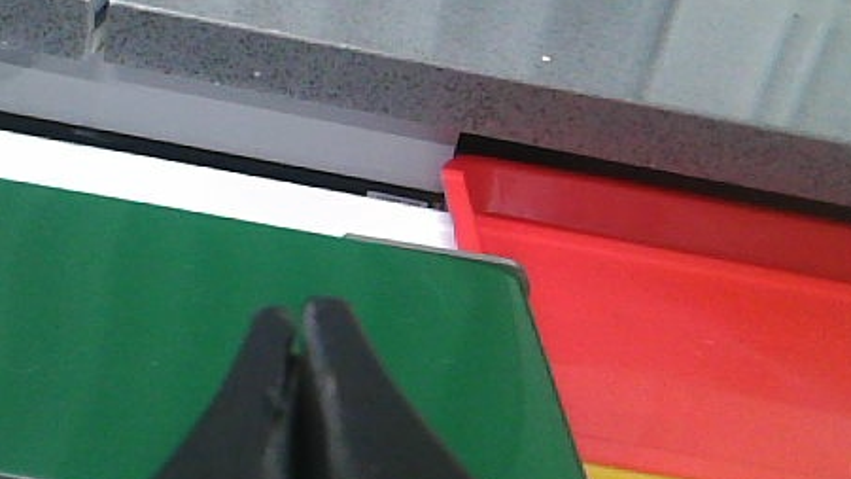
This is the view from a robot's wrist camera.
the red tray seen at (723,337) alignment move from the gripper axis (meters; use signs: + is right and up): (0.219, -0.207)
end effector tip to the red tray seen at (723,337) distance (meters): 0.443
